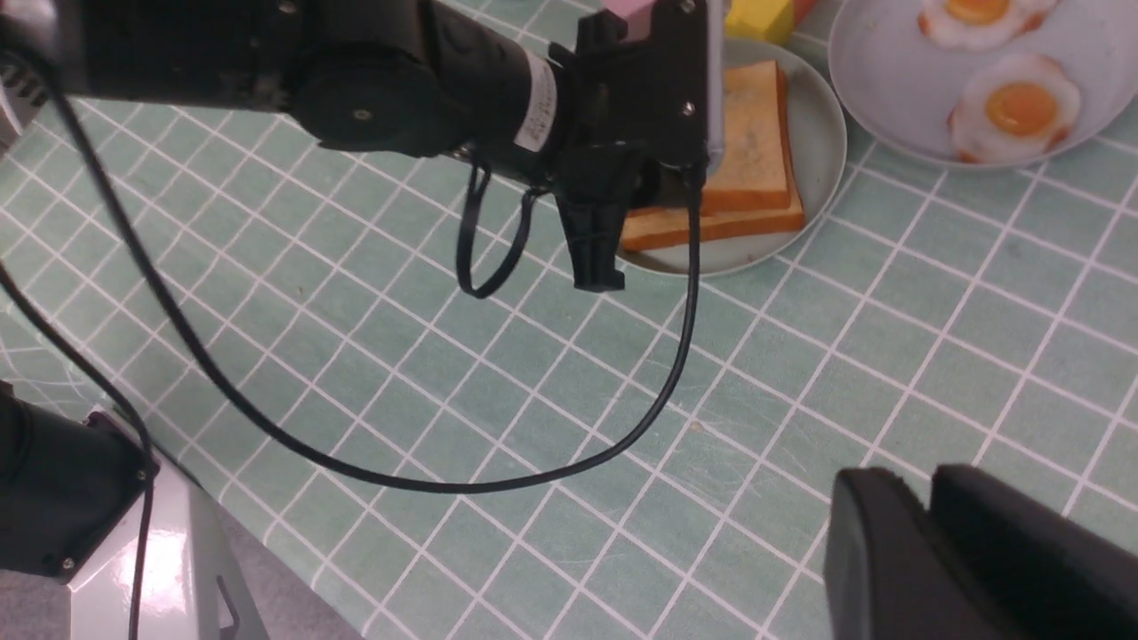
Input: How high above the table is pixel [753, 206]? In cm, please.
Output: ~3.1 centimeters
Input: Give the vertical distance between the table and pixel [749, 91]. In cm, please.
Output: ~5.0 centimeters
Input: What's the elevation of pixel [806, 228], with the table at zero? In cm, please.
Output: ~2.4 centimeters
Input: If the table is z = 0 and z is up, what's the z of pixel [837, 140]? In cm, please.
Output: ~1.6 centimeters
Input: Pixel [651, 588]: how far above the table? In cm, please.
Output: ~0.0 centimeters
